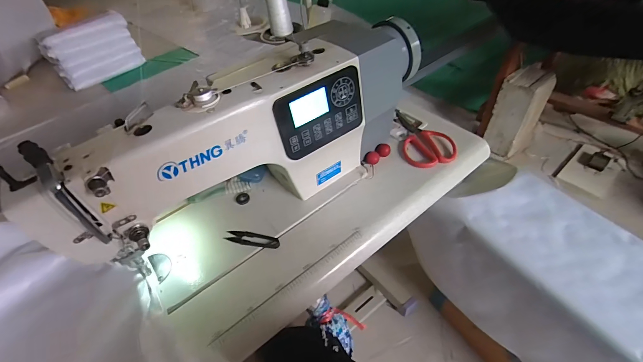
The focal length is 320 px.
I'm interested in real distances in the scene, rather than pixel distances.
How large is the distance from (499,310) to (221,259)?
687 mm

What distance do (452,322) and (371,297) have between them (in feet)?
0.930

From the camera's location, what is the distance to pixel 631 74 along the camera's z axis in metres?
1.400

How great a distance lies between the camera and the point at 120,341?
0.436 meters

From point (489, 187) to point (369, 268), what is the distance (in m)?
0.533

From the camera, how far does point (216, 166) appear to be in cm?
42.0

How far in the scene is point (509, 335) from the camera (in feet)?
2.572

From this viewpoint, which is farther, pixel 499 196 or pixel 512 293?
pixel 499 196

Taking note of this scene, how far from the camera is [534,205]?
76.1 centimetres

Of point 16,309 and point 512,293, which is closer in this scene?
point 16,309

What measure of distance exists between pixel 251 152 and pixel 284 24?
51.5 centimetres

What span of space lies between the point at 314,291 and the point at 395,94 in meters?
0.369

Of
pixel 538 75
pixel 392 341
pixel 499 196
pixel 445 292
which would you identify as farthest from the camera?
pixel 538 75

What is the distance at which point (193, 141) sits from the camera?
38.5 cm

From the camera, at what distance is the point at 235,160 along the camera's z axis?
1.419 feet

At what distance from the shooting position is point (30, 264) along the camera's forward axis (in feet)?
1.619

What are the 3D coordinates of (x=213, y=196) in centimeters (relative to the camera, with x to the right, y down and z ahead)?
(-20.4, 2.9, 59.6)

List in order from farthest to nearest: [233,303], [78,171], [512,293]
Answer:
[512,293], [233,303], [78,171]

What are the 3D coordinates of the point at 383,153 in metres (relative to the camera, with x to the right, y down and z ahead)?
(0.123, -0.054, 0.627)

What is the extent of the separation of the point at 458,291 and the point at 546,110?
1.413 metres

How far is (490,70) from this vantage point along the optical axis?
1.501m

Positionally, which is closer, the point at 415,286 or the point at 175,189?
the point at 175,189

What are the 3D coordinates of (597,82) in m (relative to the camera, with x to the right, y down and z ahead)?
(1.405, -0.503, 1.615)
